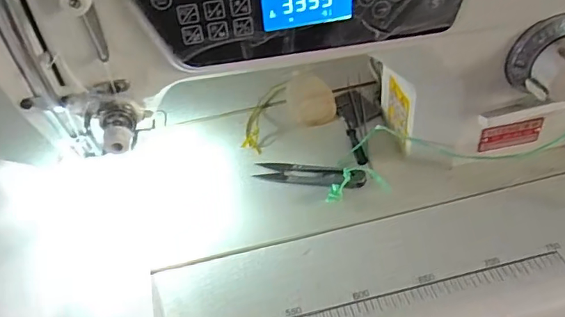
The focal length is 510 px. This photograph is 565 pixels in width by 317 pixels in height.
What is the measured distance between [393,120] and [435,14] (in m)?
0.141

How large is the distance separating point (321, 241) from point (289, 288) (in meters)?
0.047

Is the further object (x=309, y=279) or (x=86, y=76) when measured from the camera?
(x=309, y=279)

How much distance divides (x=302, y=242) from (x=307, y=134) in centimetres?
12.4

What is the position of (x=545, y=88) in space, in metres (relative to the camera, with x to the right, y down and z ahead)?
(0.185, -0.049, 0.356)

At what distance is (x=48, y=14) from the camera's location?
295 mm

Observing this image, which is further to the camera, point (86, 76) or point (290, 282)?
point (290, 282)

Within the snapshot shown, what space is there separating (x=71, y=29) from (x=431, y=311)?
297 mm

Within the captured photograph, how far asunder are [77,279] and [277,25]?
0.711 feet

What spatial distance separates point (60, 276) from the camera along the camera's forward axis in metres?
0.342

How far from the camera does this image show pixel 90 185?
409 mm

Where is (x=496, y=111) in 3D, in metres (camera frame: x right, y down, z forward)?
(0.167, -0.037, 0.393)

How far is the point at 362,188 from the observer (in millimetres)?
429

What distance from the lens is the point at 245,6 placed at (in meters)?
0.305

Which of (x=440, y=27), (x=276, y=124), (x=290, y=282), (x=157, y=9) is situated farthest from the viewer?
(x=276, y=124)

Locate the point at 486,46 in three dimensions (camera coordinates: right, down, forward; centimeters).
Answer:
(14.5, -8.0, 36.1)

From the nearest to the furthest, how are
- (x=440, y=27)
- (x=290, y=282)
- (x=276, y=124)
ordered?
(x=440, y=27) → (x=290, y=282) → (x=276, y=124)

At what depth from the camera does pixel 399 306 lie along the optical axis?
1.150ft

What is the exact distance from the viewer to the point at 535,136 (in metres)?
0.424

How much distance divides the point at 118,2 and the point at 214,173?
0.622ft

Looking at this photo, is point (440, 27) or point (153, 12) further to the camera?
point (440, 27)

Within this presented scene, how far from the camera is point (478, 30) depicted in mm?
349
